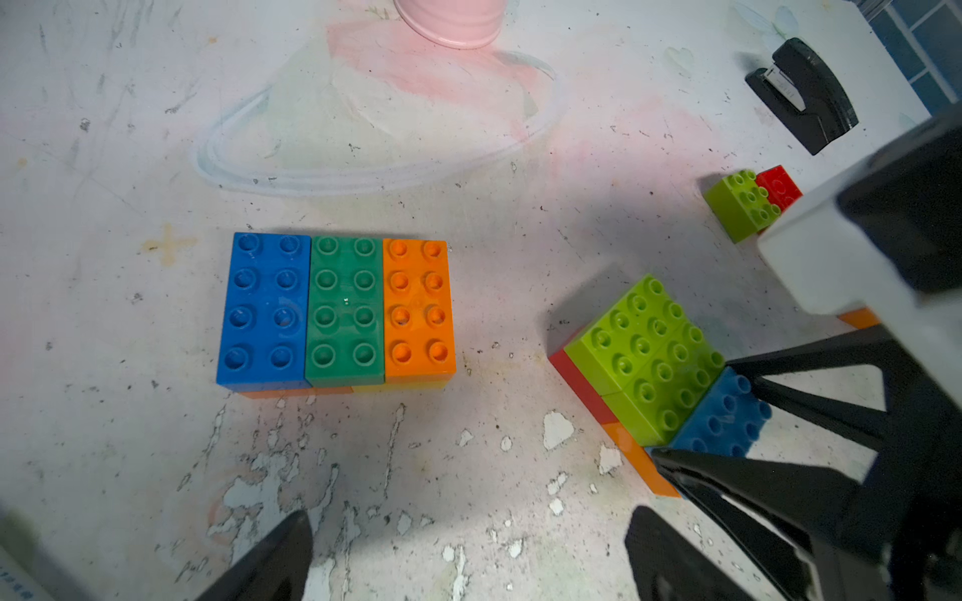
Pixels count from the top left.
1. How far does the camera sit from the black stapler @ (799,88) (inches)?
12.8 in
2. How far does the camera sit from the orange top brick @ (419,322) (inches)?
6.1 in
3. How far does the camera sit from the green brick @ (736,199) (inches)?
10.3 in
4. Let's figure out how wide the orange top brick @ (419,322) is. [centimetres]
3.0 cm
